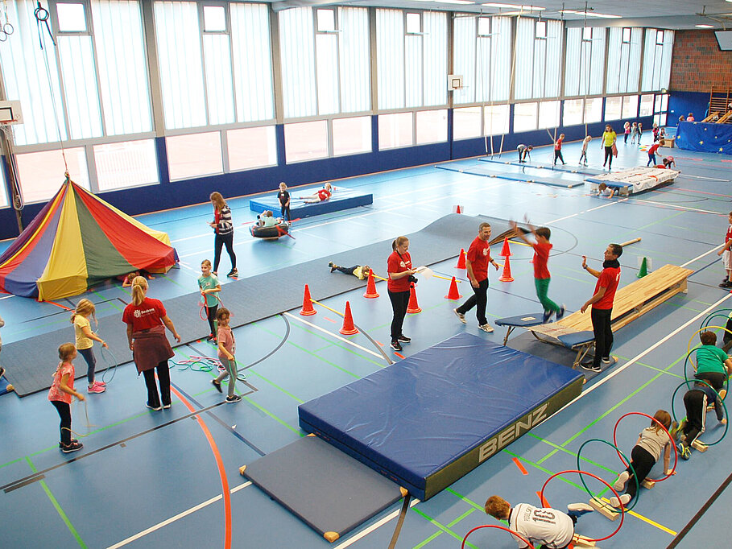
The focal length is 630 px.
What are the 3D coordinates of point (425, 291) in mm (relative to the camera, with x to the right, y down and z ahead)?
(1151, 334, 12182)

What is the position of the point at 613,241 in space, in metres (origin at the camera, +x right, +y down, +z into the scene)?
(5.96, -0.81, 15.14)

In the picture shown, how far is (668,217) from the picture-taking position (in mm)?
17358

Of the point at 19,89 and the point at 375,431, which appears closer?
the point at 375,431

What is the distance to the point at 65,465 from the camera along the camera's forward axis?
7.16 m

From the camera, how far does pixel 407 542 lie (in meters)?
5.81

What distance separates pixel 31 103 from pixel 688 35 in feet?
123

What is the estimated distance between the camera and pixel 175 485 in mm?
6743

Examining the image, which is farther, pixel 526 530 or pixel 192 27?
pixel 192 27

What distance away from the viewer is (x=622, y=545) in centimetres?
566

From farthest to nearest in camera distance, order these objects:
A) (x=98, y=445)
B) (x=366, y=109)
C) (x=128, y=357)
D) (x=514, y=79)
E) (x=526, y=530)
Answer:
1. (x=514, y=79)
2. (x=366, y=109)
3. (x=128, y=357)
4. (x=98, y=445)
5. (x=526, y=530)

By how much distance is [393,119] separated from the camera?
25435 mm

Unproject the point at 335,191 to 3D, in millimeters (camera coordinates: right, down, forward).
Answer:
(-967, -2617, 20087)

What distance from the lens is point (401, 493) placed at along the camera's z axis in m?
6.37

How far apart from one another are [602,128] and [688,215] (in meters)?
20.4

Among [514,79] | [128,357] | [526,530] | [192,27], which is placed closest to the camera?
[526,530]

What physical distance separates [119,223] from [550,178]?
605 inches

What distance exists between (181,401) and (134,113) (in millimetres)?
12568

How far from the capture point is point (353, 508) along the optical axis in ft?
20.2

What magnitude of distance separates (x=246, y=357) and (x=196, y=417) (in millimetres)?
1724

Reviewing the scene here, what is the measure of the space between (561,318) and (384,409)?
4.21m

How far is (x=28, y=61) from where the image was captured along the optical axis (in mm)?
16168

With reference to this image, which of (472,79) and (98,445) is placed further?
(472,79)
